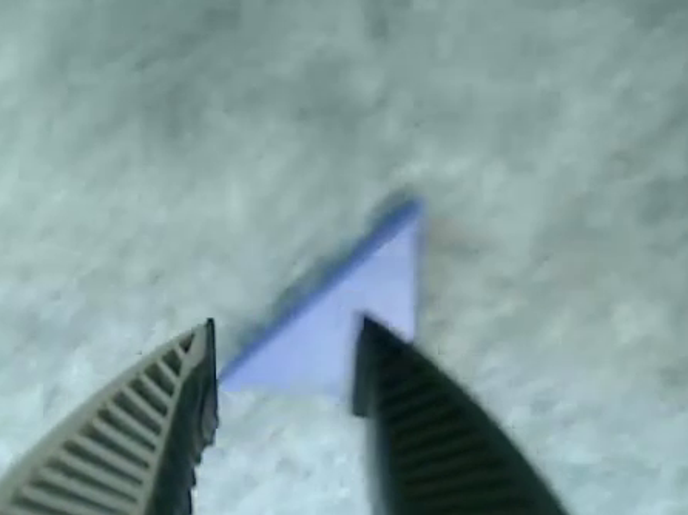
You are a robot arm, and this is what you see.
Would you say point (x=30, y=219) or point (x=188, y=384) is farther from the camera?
Point (x=30, y=219)

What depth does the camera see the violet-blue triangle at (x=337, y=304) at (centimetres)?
16.0 centimeters

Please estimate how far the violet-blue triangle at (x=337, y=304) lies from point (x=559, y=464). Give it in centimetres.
8.7 centimeters

